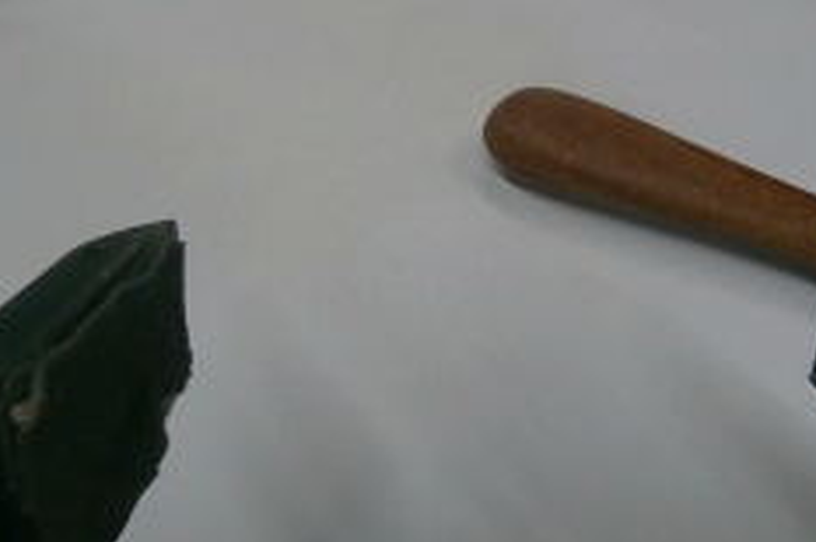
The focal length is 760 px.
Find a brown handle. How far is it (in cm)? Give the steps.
Position in the image: (579, 148)
Endpoints: (669, 221), (696, 149)
Span in pixels = √((696 - 669)² + (221 - 149)²) = 77 px
Actual span ≈ 1.9 cm
Distance = focal length × actual span / span in pixels = 760 × 1.9 / 77 = 18.8 cm
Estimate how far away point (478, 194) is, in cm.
20.4
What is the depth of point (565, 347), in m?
0.169
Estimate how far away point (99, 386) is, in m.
0.073
